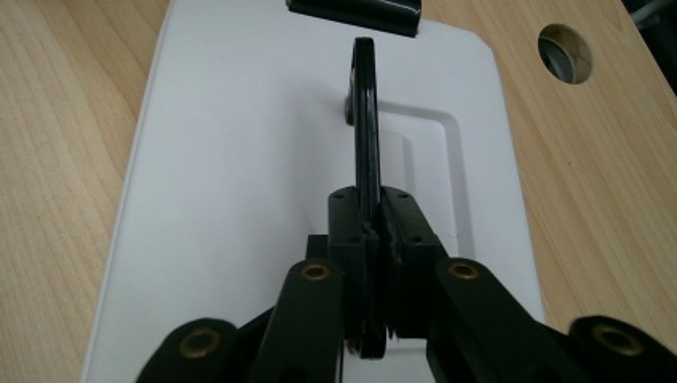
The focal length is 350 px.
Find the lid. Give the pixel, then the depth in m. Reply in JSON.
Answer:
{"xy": [240, 160], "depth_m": 0.180}

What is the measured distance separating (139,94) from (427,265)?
0.545 feet

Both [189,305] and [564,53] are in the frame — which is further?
[564,53]

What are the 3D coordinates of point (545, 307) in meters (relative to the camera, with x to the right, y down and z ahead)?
(0.126, 0.071, 0.210)

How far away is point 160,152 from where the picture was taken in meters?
0.17

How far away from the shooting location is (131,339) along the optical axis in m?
0.15

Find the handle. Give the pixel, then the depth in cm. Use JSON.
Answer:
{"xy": [366, 112], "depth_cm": 12.4}

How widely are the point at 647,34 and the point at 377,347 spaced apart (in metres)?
1.72

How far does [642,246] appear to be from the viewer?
239 mm

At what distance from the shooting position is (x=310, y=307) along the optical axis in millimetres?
63

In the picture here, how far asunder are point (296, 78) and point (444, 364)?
0.548 feet

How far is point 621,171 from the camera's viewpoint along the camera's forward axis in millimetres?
248

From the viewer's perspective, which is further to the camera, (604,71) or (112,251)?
(604,71)

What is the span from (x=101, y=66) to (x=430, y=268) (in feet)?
0.61

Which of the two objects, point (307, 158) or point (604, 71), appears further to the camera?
point (604, 71)

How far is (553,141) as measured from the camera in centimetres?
23.7

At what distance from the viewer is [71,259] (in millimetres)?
152

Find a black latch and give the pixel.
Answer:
(353, 13)

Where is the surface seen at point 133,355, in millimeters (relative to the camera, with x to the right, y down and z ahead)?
(-90, 72, 151)

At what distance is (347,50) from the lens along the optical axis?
209 millimetres
